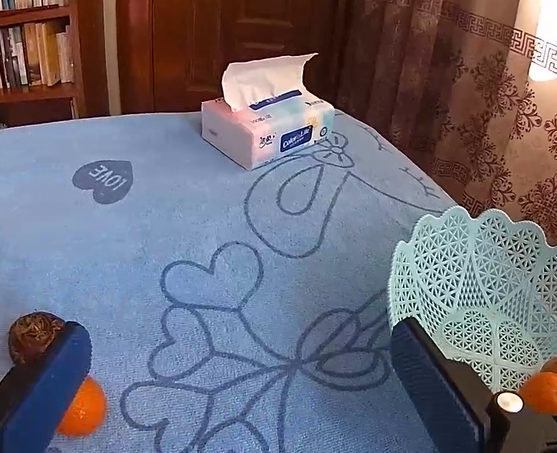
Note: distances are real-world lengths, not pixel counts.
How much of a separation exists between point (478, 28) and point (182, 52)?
943 mm

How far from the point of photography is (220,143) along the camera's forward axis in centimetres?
40.5

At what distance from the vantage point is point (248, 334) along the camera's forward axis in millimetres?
235

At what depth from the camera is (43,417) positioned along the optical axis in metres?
0.07

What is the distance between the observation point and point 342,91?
1.14 meters

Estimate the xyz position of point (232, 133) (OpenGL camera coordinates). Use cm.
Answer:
(-4.6, 9.4, -38.0)

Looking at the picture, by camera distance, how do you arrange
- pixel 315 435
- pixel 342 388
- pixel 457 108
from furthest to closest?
1. pixel 457 108
2. pixel 342 388
3. pixel 315 435

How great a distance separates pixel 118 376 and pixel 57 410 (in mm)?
131

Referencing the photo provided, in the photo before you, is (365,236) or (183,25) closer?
(365,236)

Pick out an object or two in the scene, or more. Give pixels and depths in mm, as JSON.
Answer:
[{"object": "tissue pack", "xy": [266, 132], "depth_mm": 371}, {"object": "basket", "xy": [493, 278], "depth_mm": 280}, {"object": "dark wrinkled fruit", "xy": [35, 334], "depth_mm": 186}]

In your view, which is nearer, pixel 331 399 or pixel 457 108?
pixel 331 399

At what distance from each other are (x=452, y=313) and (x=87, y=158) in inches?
14.90

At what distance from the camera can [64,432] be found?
0.496 ft

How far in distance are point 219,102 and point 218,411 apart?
1.032ft

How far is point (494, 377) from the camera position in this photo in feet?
0.72

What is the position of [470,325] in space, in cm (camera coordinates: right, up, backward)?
(14.6, -7.4, -25.5)

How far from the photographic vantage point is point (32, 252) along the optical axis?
0.836 ft

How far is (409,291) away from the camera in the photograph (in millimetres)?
246
